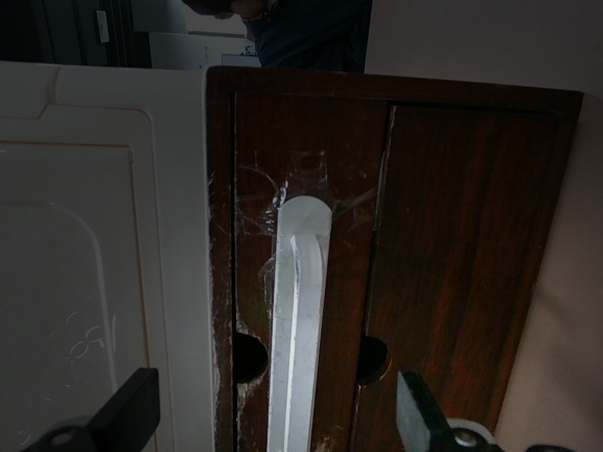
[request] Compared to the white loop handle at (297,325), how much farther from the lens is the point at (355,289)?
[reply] About 3.9 centimetres
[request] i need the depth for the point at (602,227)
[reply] About 21.5 centimetres
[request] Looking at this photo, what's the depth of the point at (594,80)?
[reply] About 22.1 centimetres
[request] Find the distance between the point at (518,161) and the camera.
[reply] About 23.0 centimetres
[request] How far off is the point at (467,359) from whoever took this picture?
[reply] About 27.6 centimetres
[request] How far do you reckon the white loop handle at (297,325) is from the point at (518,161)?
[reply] About 15.6 centimetres
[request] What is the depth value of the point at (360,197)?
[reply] About 22.8 centimetres
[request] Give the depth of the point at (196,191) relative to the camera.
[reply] About 22.5 centimetres
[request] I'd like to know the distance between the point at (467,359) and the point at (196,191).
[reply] About 21.1 centimetres
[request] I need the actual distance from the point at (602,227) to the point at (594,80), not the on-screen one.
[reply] About 8.1 centimetres
